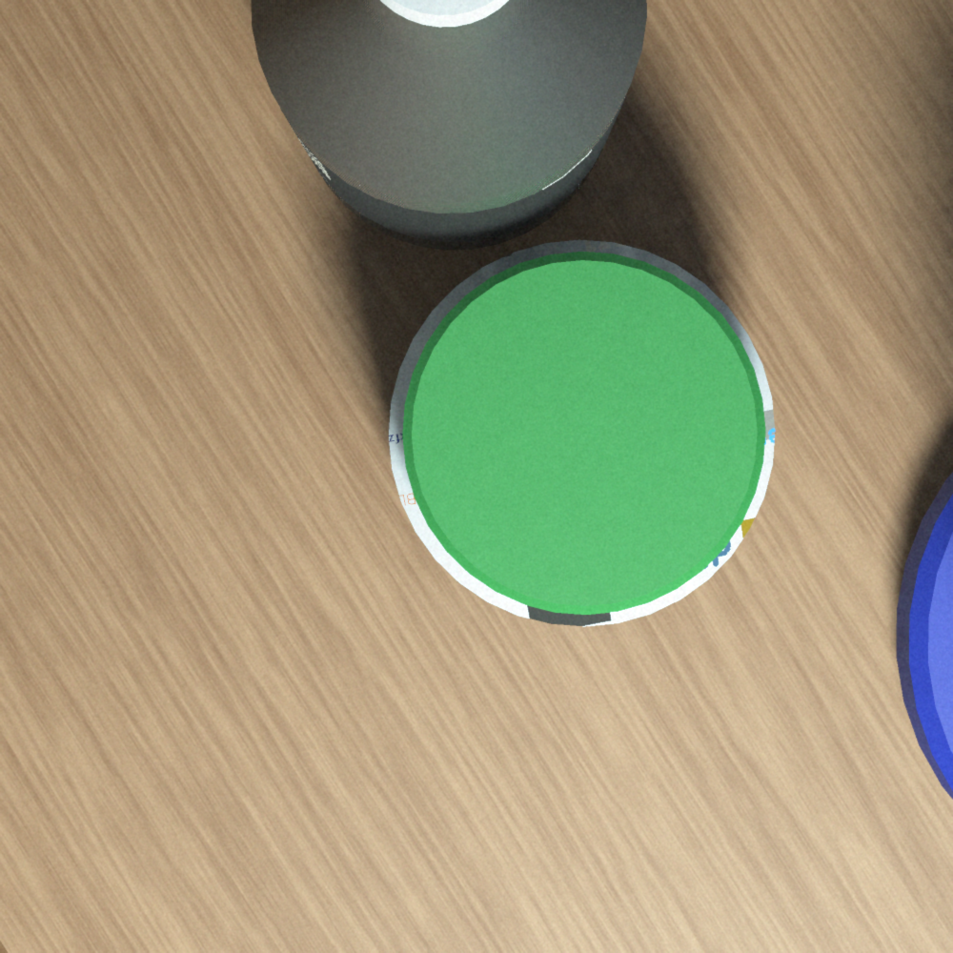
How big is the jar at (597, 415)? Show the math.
Actual size ≈ 8.4 cm
Edge pixels: (449, 571), (714, 294)
Size in pixels = √((714 − 449)² + (571 − 294)²) = 383 px
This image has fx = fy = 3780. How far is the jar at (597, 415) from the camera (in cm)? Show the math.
Distance = focal length × actual size / size in pixels = 3780 × 8.4 / 383 = 82.9 cm
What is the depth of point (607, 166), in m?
0.910
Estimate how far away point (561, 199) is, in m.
0.860
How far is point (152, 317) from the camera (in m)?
0.910
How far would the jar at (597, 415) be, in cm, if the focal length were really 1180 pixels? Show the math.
Distance = focal length × actual size / size in pixels = 1180 × 8.4 / 383 = 25.9 cm
